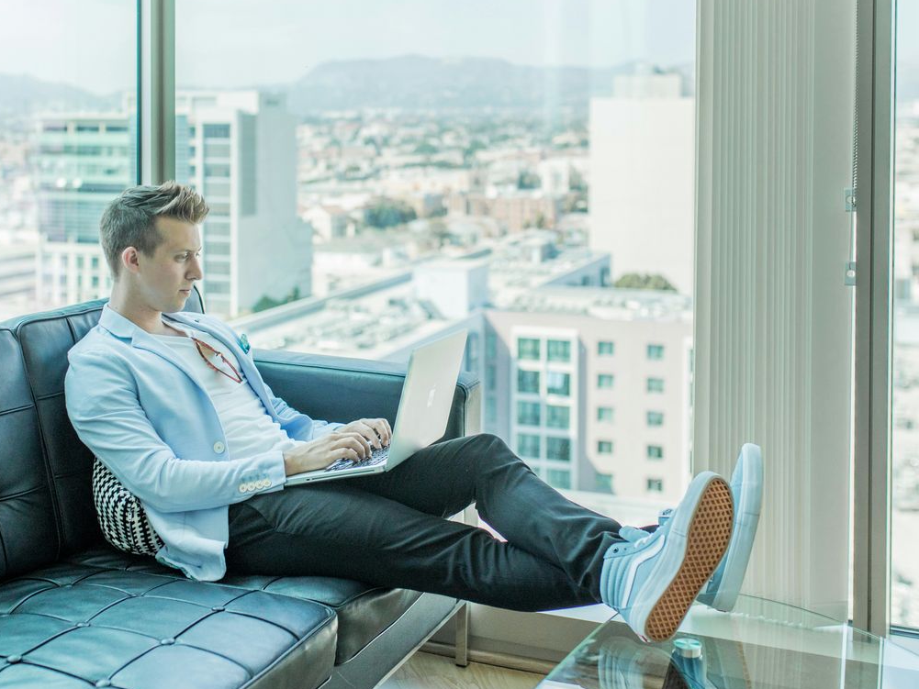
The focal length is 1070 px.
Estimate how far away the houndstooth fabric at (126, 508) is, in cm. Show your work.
Endpoints: (95, 459), (149, 557)
Actual size ≈ 22.4 cm
Size in the image = √((149 - 95)² + (557 - 459)²) = 112 px
Distance from the camera = focal length × actual size / size in the image = 1070 × 22.4 / 112 = 214.0 cm
